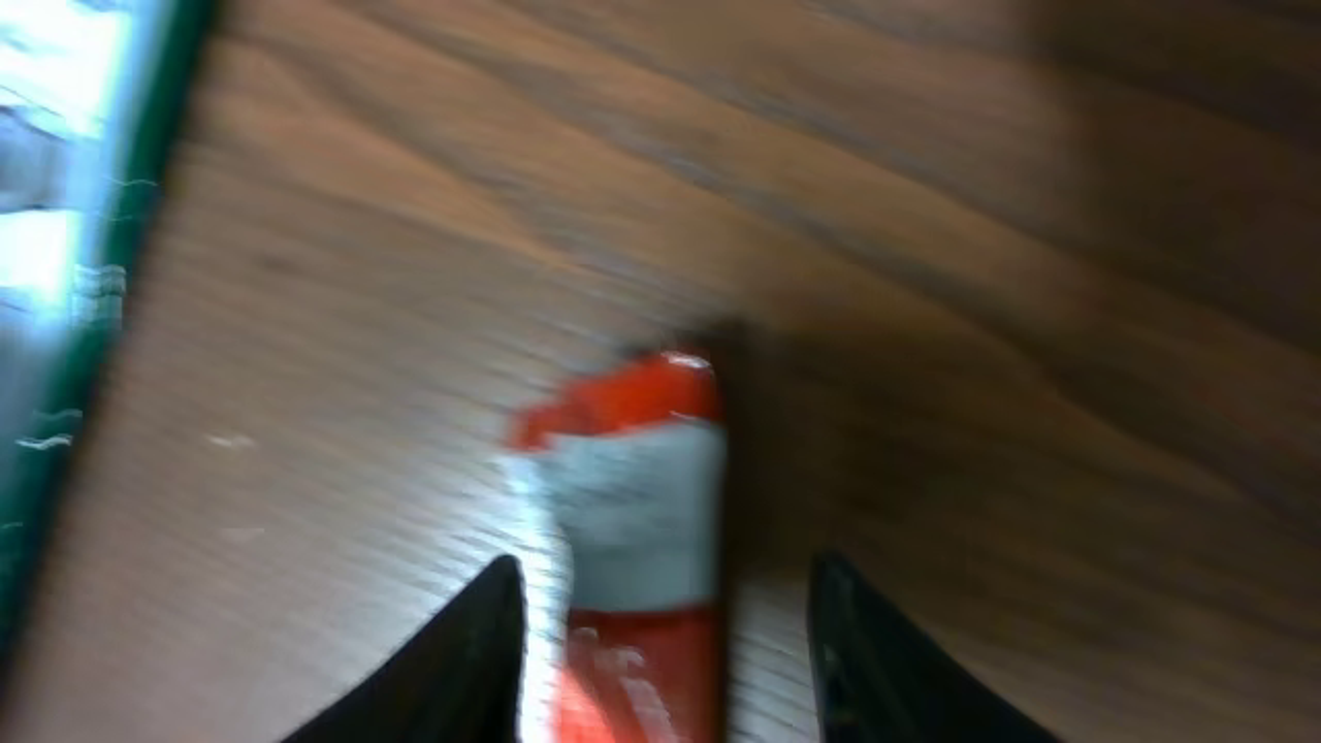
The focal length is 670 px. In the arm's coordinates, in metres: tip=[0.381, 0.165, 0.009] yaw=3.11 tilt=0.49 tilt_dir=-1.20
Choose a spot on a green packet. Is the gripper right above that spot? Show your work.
Green packet: pixel (98, 54)
Spot straight below the gripper: (653, 614)
Offset right in the image ~ -0.105 m
Offset up in the image ~ 0.093 m
Image right, in the arm's axes = (cos(yaw), sin(yaw)) = (cos(3.11), sin(3.11)) = (-1.000, 0.032)
Image up, in the arm's axes = (-sin(yaw), cos(yaw)) = (-0.032, -1.000)
Move = offset right * image right + offset up * image up = -0.105 * (-1.000, 0.032) + 0.093 * (-0.032, -1.000) = (0.102, -0.096) m
Target = tip + move = (0.381, 0.165) + (0.102, -0.096) = (0.483, 0.069) m
Distance to move = sqrt(0.102**2 + (-0.096)**2) = 0.140 m
Lined up (within 0.02 m)? 0.140 >= 0.02, so no
